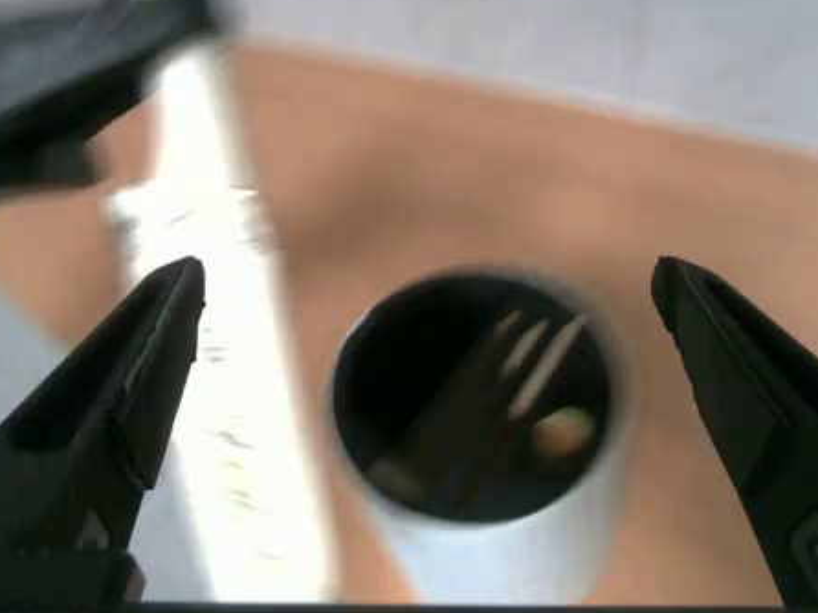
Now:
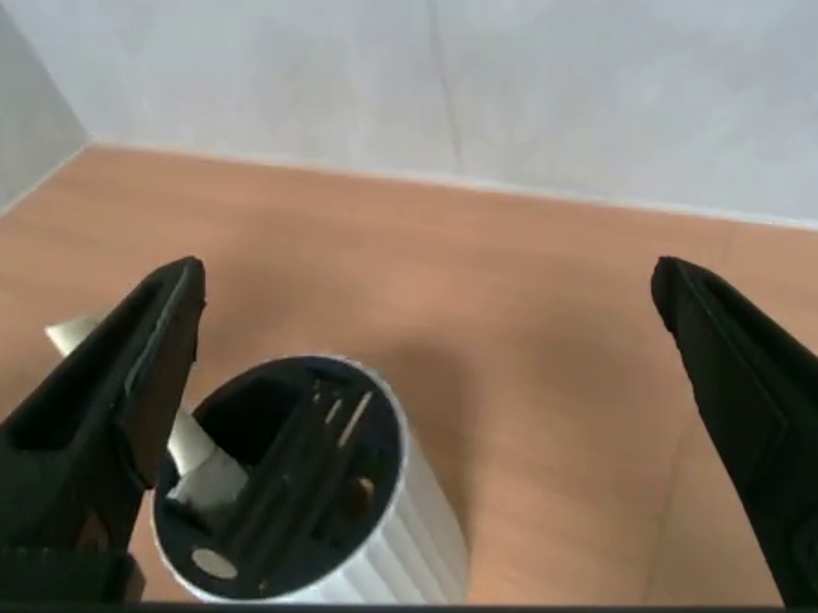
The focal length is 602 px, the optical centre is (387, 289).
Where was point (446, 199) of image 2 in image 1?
[599, 128]
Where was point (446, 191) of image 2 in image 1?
[599, 120]
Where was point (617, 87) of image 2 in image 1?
out of view
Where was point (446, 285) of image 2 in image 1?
[592, 222]
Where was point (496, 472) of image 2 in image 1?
[640, 428]
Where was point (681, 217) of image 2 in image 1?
out of view
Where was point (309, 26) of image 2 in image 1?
out of view
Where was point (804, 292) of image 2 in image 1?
out of view
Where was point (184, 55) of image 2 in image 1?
out of view
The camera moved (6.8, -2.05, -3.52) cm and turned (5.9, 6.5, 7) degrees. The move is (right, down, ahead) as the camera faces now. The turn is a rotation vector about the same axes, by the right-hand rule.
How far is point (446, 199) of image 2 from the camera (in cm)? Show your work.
Match in image 1: (599, 128)
Lens distortion: small
Without the rotation = (599, 128) rotated by (-5.9, -6.5, -7) degrees = (505, 178)
Parallax in x = 505 - 446 = 59 px
Pixels from centre = 505 - 387 = 118 px
Depth = (focal length · move right - pixels from centre · move ahead) / parallax = (602 · 6.8 - 118 · (-3.52)) / 59 = (4093.6 - (-415.36)) / 59 = 4508.96 / 59 = 76.4 cm
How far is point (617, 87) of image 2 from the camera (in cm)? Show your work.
Match in image 1: out of view, so can't triangulate
Estimated depth ≈ 56.4 cm
